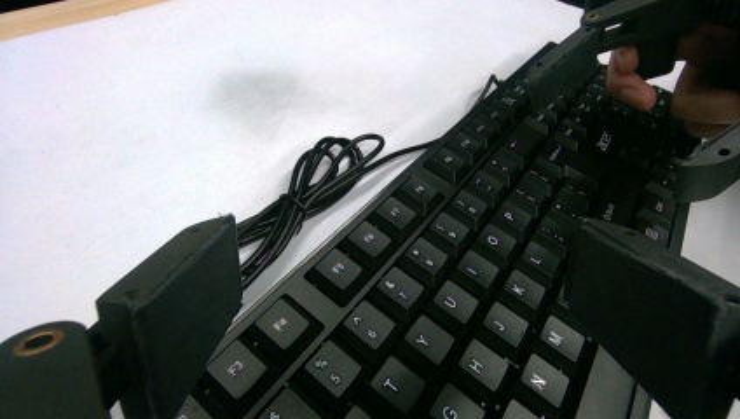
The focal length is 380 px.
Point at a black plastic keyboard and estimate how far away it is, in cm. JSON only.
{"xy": [417, 327], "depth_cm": 13.3}
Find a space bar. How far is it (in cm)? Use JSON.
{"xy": [609, 384], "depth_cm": 13.1}
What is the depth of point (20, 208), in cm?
16.8
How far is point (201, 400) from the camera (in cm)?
11.0
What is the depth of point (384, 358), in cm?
12.8
